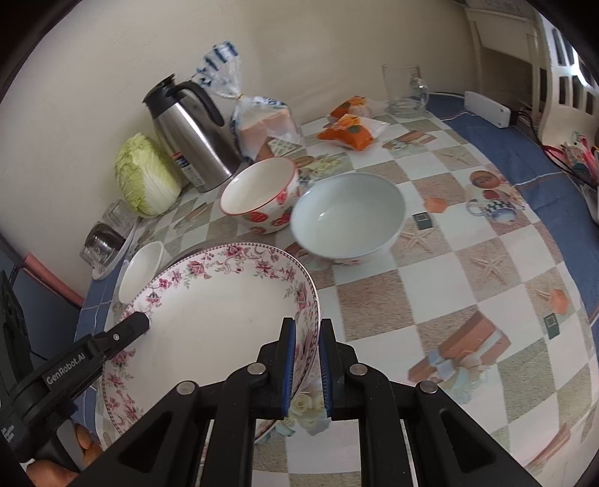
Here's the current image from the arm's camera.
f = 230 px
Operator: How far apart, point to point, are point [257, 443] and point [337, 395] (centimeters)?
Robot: About 17.2 cm.
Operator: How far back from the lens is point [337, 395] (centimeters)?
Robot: It's about 6.8 cm away.
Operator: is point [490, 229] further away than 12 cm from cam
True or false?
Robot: True.
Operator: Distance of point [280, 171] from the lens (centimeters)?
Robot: About 30.9 cm.
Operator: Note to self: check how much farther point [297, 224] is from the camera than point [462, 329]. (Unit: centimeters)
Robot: By about 6.6 cm.
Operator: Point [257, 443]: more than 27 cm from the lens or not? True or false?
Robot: False.
